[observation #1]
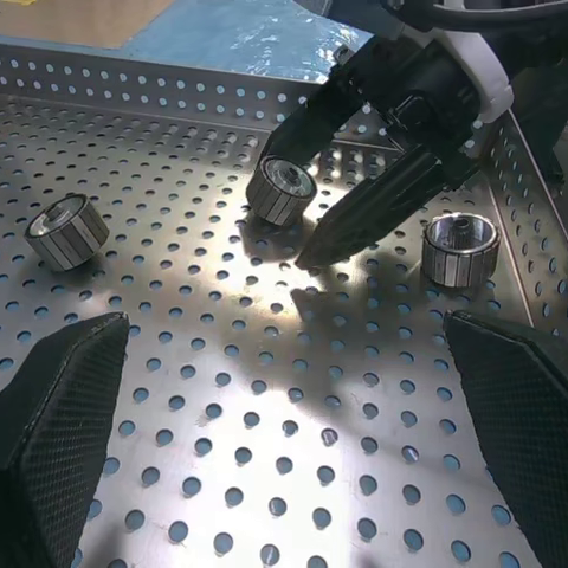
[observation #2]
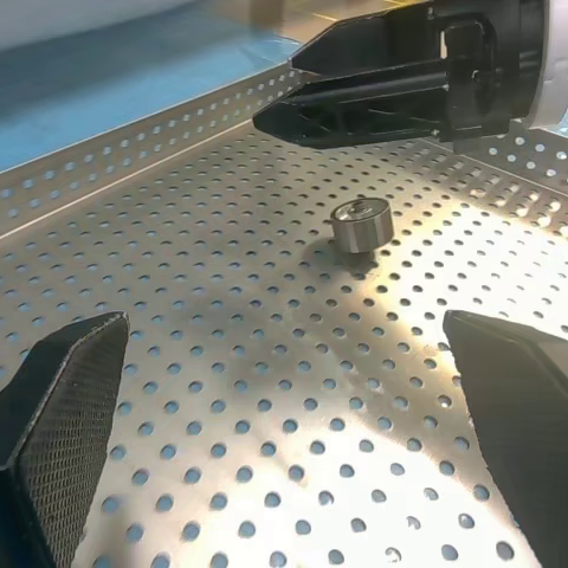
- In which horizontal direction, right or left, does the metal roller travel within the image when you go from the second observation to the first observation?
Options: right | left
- left
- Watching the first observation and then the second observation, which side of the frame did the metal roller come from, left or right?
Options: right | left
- left
